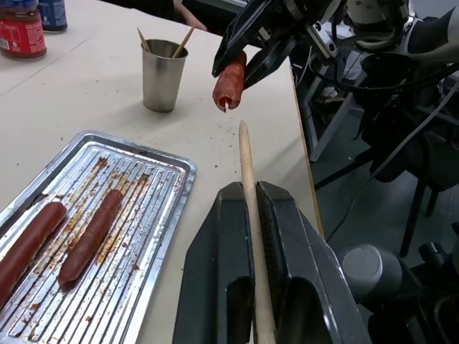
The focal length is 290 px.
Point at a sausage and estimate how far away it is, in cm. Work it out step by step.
Pixel: (90, 241)
Edge pixels: (61, 285), (120, 192)
Size in pixels = √((120 − 61)² + (285 − 192)²) = 110 px
Actual size ≈ 9.8 cm
Distance from the camera = focal length × actual size / size in pixels = 290 × 9.8 / 110 = 25.8 cm
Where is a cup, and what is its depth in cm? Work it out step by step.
Pixel: (161, 69)
Edge pixels: (150, 109), (167, 41)
Size in pixels = √((167 − 150)² + (109 − 41)²) = 70 px
Actual size ≈ 10.2 cm
Distance from the camera = focal length × actual size / size in pixels = 290 × 10.2 / 70 = 42.3 cm
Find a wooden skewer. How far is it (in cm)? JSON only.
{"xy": [263, 306], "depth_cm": 6.6}
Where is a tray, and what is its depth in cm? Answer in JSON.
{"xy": [102, 311], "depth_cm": 21.6}
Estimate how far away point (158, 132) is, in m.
0.399
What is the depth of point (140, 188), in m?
0.309
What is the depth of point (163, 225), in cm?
27.9
